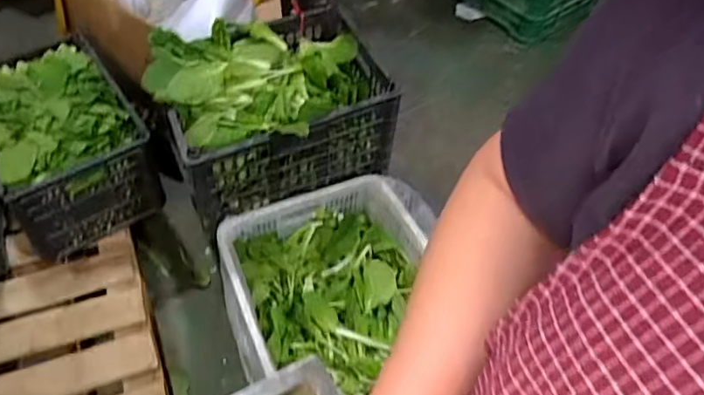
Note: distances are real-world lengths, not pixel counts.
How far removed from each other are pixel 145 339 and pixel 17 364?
0.280 metres

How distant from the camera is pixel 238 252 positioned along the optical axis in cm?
120.3

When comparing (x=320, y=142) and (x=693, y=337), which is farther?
(x=320, y=142)

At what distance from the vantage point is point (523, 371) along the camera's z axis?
0.797ft

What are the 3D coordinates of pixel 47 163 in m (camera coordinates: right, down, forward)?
(-0.648, -0.072, 1.118)

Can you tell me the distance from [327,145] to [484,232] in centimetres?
80.0

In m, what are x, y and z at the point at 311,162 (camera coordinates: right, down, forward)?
(-0.090, -0.076, 1.202)

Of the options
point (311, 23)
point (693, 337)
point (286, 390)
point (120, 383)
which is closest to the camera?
point (693, 337)

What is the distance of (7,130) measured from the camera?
1.167 meters

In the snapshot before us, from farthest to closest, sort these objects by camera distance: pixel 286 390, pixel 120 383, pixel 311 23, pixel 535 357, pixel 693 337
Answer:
pixel 311 23 → pixel 120 383 → pixel 286 390 → pixel 535 357 → pixel 693 337

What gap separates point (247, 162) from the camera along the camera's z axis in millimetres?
1102

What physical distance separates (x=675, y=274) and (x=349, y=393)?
903 mm

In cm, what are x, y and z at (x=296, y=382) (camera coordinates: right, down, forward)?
(-5.3, 17.0, 52.0)

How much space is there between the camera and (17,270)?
4.246 feet

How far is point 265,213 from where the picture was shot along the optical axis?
123.1cm

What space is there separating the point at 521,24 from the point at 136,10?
4.301 feet

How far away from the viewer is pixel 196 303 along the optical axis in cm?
135.6

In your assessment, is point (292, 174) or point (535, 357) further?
point (292, 174)

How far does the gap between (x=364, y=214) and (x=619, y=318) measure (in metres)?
1.128

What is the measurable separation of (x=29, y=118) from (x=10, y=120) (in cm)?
3.9

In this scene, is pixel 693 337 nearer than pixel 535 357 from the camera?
Yes

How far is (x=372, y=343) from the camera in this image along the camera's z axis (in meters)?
1.078

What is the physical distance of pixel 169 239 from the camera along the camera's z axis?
1.446 meters
